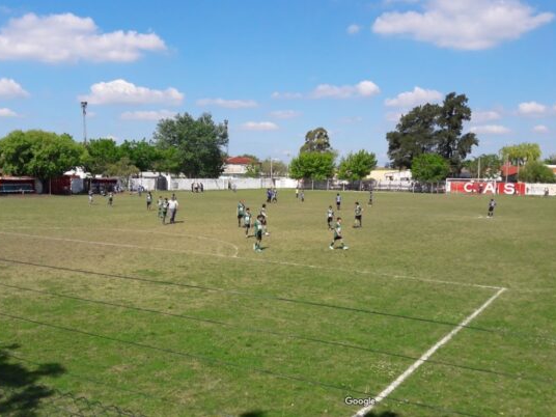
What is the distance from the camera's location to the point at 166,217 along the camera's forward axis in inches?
1486

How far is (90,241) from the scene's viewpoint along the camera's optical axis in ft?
80.4

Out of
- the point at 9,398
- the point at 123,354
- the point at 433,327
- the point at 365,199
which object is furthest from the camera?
the point at 365,199

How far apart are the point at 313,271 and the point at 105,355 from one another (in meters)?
9.54

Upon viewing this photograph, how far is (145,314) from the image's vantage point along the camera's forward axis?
12.2 meters

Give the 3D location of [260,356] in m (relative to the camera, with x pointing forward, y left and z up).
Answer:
(9.70, 0.33, -2.87)

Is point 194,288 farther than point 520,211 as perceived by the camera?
No

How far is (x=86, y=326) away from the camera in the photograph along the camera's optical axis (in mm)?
11281

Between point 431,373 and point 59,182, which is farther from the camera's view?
point 59,182

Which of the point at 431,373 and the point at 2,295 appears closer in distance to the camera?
the point at 431,373

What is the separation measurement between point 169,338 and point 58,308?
3845 millimetres

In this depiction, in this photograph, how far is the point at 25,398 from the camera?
776cm

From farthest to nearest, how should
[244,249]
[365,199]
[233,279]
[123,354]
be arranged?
1. [365,199]
2. [244,249]
3. [233,279]
4. [123,354]

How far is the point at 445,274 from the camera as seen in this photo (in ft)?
58.6

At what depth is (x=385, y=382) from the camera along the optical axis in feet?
28.5

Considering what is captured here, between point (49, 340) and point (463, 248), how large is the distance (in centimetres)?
1934

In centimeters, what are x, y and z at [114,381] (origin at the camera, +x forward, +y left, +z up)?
(844, 277, -293)

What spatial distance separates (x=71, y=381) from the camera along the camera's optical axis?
8403 millimetres

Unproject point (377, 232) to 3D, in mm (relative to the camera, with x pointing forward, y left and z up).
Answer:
(29886, -5893, -1455)

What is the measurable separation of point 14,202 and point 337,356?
51.1 metres

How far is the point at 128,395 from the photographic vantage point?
312 inches

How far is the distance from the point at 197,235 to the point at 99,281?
1171cm

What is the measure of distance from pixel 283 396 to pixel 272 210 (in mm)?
40189
